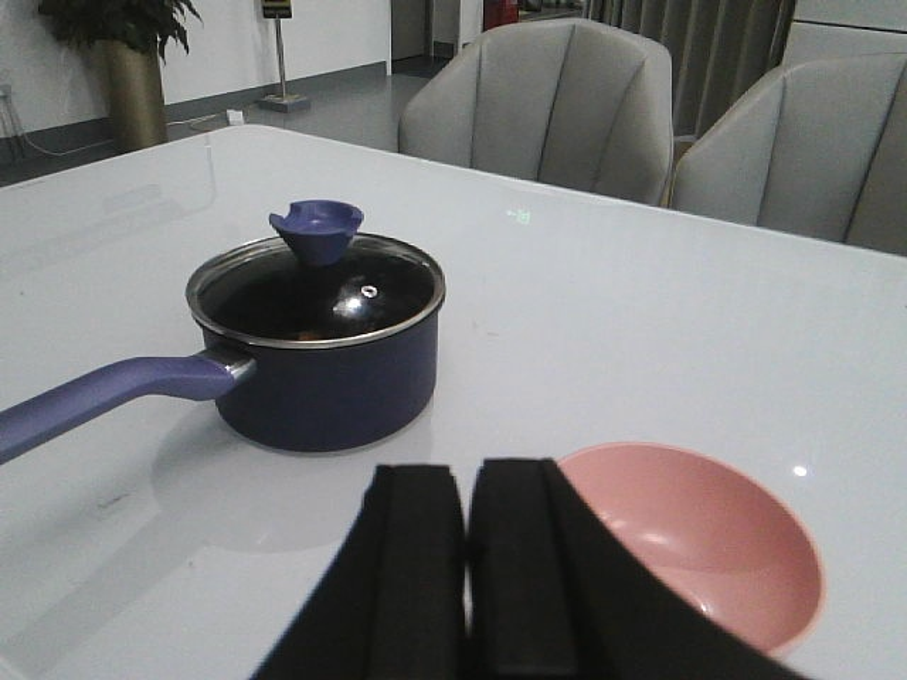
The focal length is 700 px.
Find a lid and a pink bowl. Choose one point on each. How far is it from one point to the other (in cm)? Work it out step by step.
Lid: pixel (237, 298), depth ~ 46.0 cm
Pink bowl: pixel (706, 530), depth ~ 37.3 cm
Difference in the image plane ~ 30.3 cm
Depth difference = 46.0 - 37.3 = 8.7 cm
Straight-line distance = sqrt(difference in the image plane**2 + depth difference**2) = sqrt(30.3**2 + 8.7**2) = 31.5 cm
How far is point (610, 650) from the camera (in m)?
0.07
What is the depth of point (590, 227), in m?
0.82
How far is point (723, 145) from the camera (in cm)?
102.6
